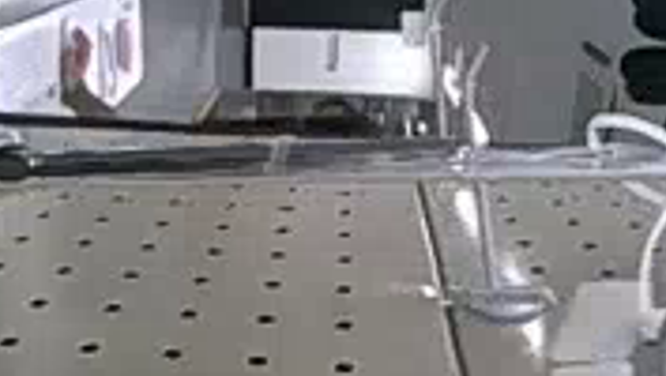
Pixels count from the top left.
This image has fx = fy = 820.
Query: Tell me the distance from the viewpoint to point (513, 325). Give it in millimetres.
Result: Point (513, 325) sits about 311 millimetres away.
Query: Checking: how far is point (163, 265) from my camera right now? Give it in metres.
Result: Estimated at 0.342 metres.
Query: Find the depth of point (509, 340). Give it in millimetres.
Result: About 301 millimetres.
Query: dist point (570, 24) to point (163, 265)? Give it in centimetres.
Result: Looks like 341.9 centimetres.
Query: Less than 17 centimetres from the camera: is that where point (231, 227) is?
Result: No
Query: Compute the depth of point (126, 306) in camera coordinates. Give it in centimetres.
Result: Point (126, 306) sits about 30.5 centimetres away.
